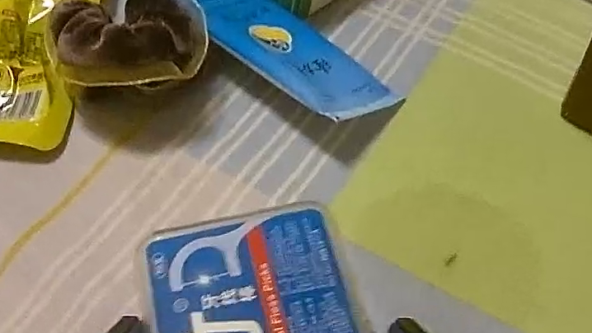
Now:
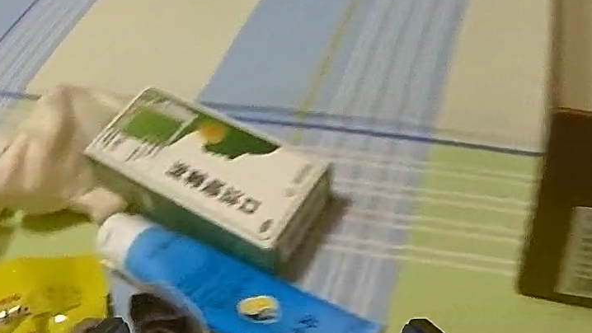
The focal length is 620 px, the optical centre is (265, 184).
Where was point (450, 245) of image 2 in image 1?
[498, 50]
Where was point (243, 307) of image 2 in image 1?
[255, 30]
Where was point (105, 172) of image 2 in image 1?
out of view
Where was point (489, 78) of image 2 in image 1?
out of view
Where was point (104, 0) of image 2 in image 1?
out of view
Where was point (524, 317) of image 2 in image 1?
[564, 143]
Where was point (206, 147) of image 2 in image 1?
out of view
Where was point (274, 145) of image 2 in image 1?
out of view
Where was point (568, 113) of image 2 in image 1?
out of view
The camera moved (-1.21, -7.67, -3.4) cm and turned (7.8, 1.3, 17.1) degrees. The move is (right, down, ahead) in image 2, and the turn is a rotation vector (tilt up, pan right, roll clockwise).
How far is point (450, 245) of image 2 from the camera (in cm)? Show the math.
Match in image 1: (498, 50)
Lens distortion: too large to triangulate
Depth ~ 28.4 cm
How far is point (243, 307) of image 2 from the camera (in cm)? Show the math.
Match in image 1: (255, 30)
Lens distortion: small
Corrected for the turn = (255, 30) rotated by (-7.8, -1.3, -17.1) degrees = (210, 127)
Shift in y = 127 - 307 = -180 px
Pixels from centre = 127 - 184 = -57 px
Depth = (focal length * move down - pixels from centre * move ahead) / shift = (620 * (-7.67) - (-57) * (-3.4)) / (-180) = (-4755.4 - 193.8) / (-180) = -4949.2 / (-180) = 27.5 cm
